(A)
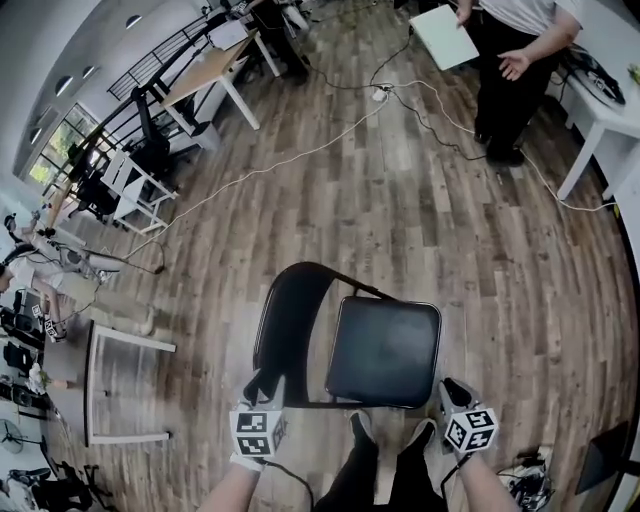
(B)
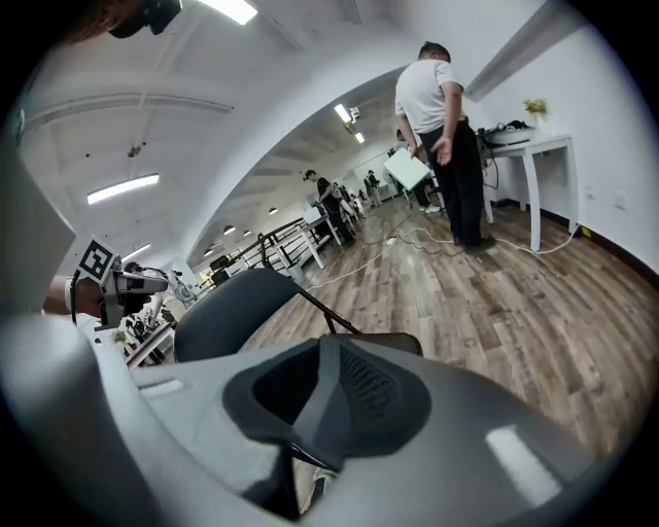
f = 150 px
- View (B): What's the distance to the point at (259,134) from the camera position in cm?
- 200.3 centimetres
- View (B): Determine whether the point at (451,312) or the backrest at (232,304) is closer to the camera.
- the backrest at (232,304)
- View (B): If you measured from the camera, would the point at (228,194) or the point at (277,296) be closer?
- the point at (277,296)
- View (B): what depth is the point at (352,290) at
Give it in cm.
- 159.6 centimetres
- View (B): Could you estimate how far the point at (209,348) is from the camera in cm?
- 33.0 centimetres
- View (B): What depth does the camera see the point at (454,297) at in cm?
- 85.0 centimetres
